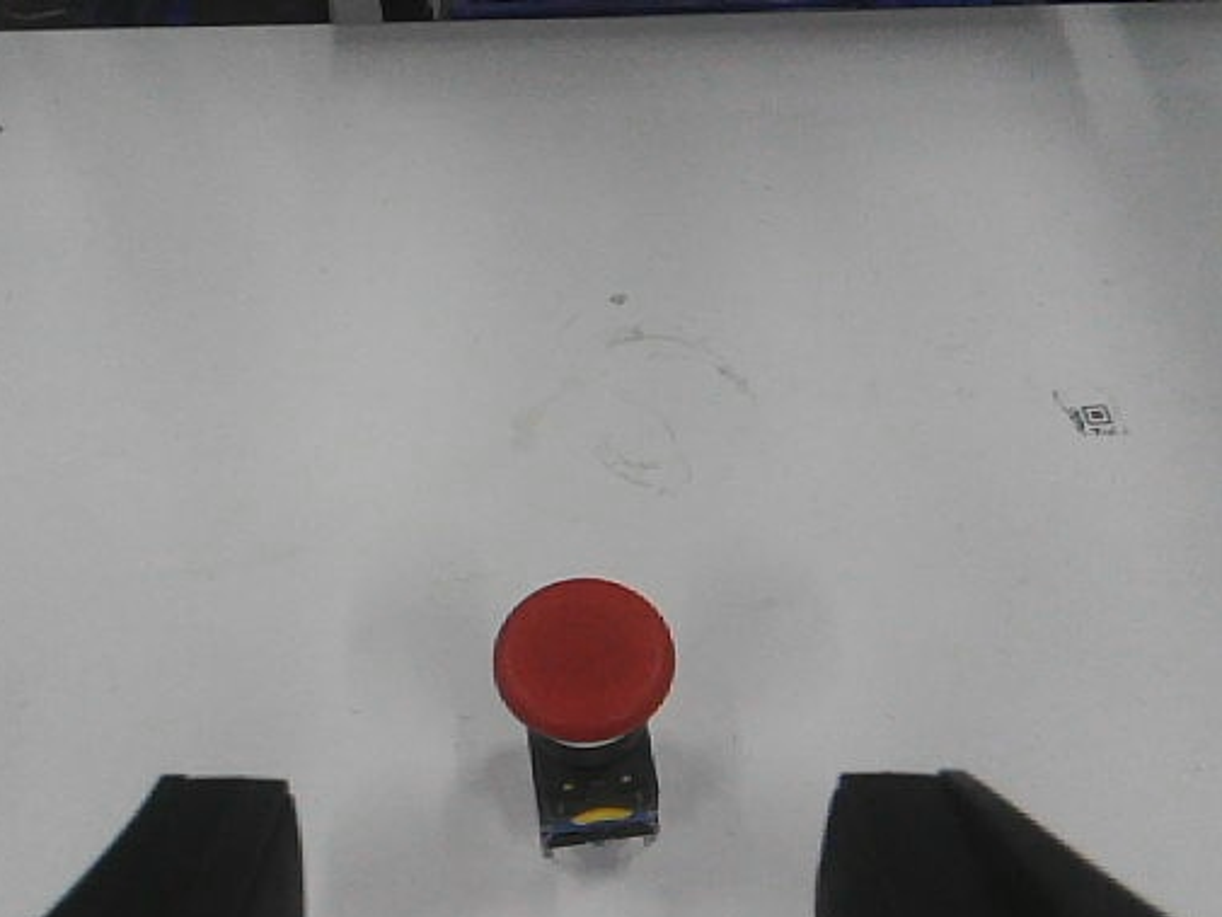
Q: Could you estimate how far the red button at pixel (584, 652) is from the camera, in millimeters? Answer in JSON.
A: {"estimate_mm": 250}
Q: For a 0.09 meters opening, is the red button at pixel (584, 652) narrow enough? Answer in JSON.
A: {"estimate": true}
